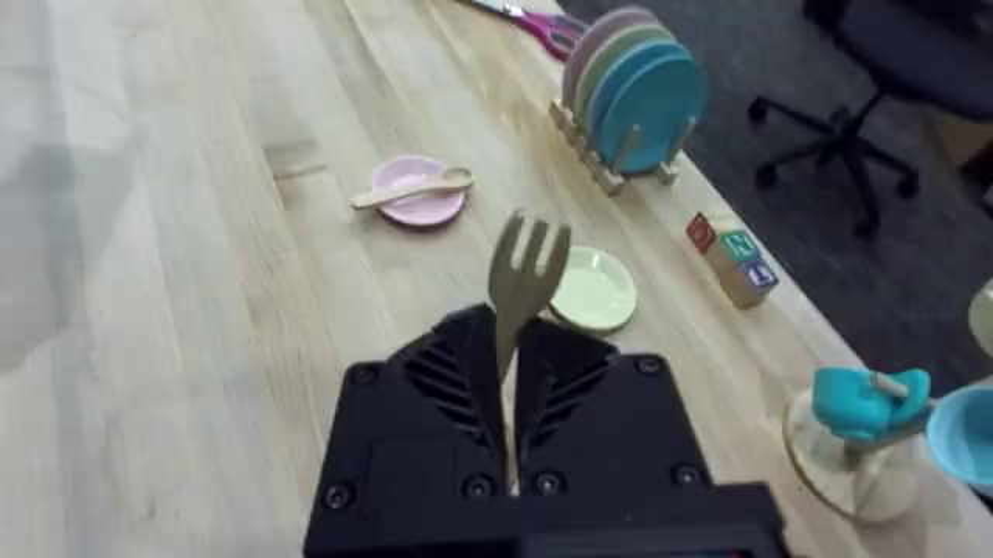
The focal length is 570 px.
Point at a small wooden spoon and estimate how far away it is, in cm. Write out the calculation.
Location: (453, 180)
Edges: (353, 198), (472, 176)
Span in the image = sqrt((472 - 353)^2 + (198 - 176)^2) = 121 px
Actual span: about 10.6 cm
Distance from the camera = focal length * actual span / span in the image = 570 * 10.6 / 121 = 49.9 cm
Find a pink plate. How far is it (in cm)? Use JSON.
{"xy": [425, 210], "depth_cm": 47.8}
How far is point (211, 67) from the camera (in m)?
0.533
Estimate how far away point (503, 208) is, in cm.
50.7
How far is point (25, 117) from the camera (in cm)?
45.5
